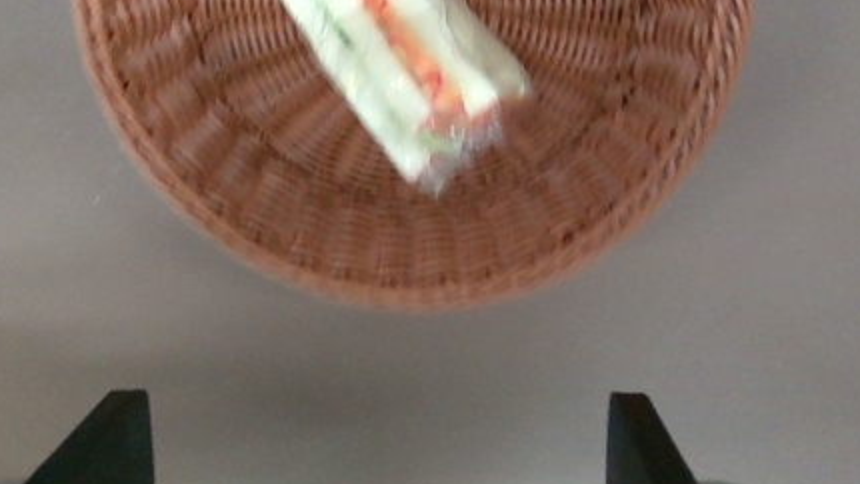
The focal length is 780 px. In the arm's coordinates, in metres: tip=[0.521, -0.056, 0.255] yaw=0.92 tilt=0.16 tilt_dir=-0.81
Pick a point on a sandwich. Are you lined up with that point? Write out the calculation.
Sandwich: pixel (381, 47)
Going straight down, the gripper lands at: (416, 188)
Offset right in the picture ≈ -0.014 m
Offset up in the picture ≈ 0.046 m
Picture right, in the arm's axes = (cos(yaw), sin(yaw)) = (cos(0.92), sin(0.92)) = (0.606, 0.796)
Picture up, in the arm's axes = (-sin(yaw), cos(yaw)) = (-0.796, 0.606)
Move = offset right × picture right + offset up × picture up = -0.014 × (0.606, 0.796) + 0.046 × (-0.796, 0.606) = (-0.045, 0.017) m
Target = tip + move = (0.521, -0.056) + (-0.045, 0.017) = (0.476, -0.039) m
Length of the move = √((-0.045)² + 0.017²) = 0.048 m
Lined up (within 0.02 m)? 0.048 ≥ 0.02, so no
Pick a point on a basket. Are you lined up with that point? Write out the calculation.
Basket: pixel (639, 167)
Going straight down, the gripper lands at: (416, 188)
Offset right in the picture ≈ 0.101 m
Offset up in the picture ≈ -0.024 m (measured in the arm's xy plane; from this camera angle, the point appears above the landing spot)
Picture right, in the arm's axes = (cos(yaw), sin(yaw)) = (cos(0.92), sin(0.92)) = (0.606, 0.796)
Picture up, in the arm's axes = (-sin(yaw), cos(yaw)) = (-0.796, 0.606)
Move = offset right × picture right + offset up × picture up = 0.101 × (0.606, 0.796) + (-0.024) × (-0.796, 0.606) = (0.080, 0.066) m
Target = tip + move = (0.521, -0.056) + (0.080, 0.066) = (0.601, 0.010) m
Length of the move = √(0.080² + 0.066²) = 0.104 m
Lined up (within 0.02 m)? 0.104 ≥ 0.02, so no
